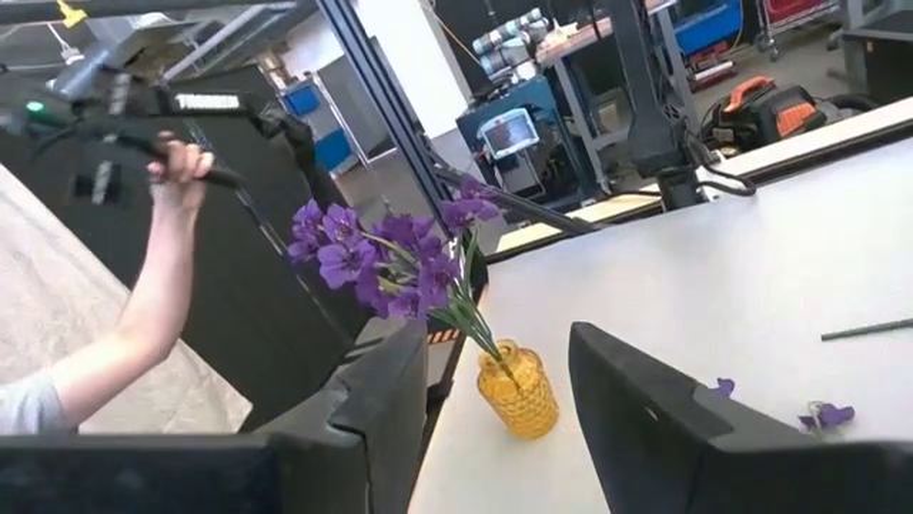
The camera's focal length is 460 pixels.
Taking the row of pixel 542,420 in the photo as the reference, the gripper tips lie above it.
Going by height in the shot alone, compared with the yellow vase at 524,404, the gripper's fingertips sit higher.
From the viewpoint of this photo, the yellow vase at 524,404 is 489 mm away.
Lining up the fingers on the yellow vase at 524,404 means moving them 58 mm right and 261 mm down.
